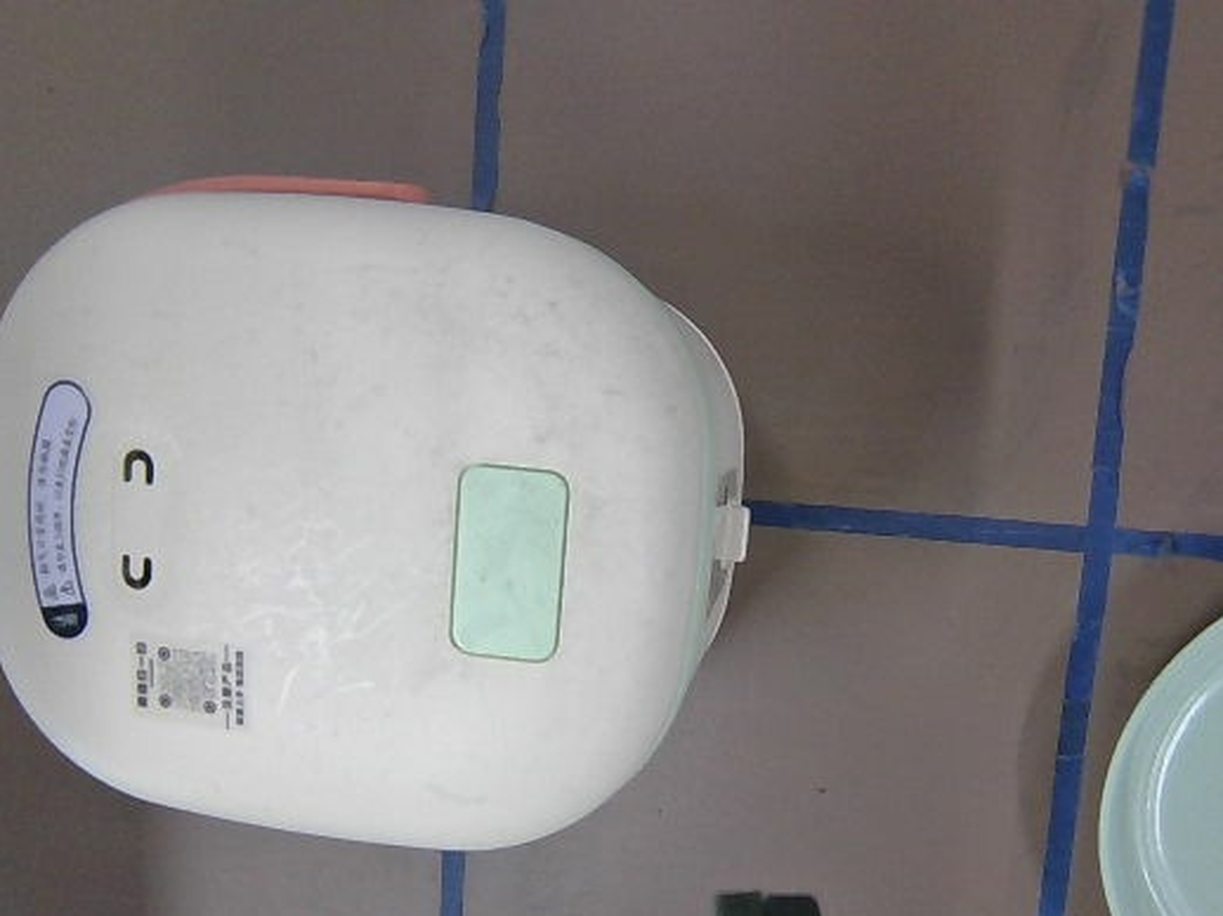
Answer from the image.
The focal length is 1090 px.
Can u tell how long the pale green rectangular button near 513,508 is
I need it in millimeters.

About 44 mm, I think.

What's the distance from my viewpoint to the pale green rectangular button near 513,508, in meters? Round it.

About 0.25 m.

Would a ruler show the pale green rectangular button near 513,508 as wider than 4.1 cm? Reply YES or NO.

NO

